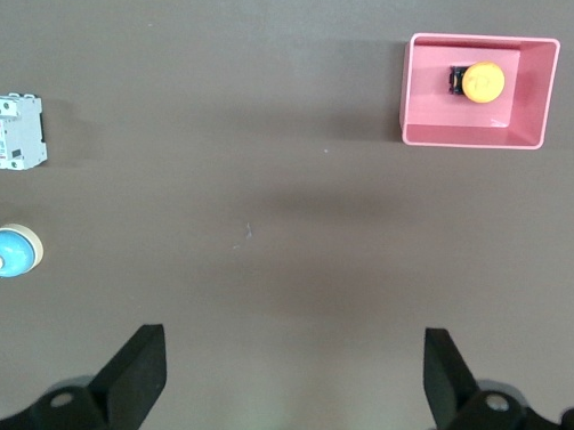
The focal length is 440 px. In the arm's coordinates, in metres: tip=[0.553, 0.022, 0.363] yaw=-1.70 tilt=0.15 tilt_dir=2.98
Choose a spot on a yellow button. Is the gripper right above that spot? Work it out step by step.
Yellow button: pixel (483, 80)
Where the gripper would land: (316, 147)
Gap right in the image ≈ 0.159 m
Gap up in the image ≈ 0.080 m
Image right, in the arm's axes = (cos(yaw), sin(yaw)) = (cos(-1.70), sin(-1.70)) = (-0.129, -0.992)
Image up, in the arm's axes = (-sin(yaw), cos(yaw)) = (0.992, -0.129)
Move = gap right × image right + gap up × image up = 0.159 × (-0.129, -0.992) + 0.080 × (0.992, -0.129) = (0.059, -0.168) m
Goal = tip + move = (0.553, 0.022) + (0.059, -0.168) = (0.612, -0.146) m
Distance to move = √(0.059² + (-0.168)²) = 0.178 m
Lined up (within 0.02 m)? 0.178 ≥ 0.02, so no
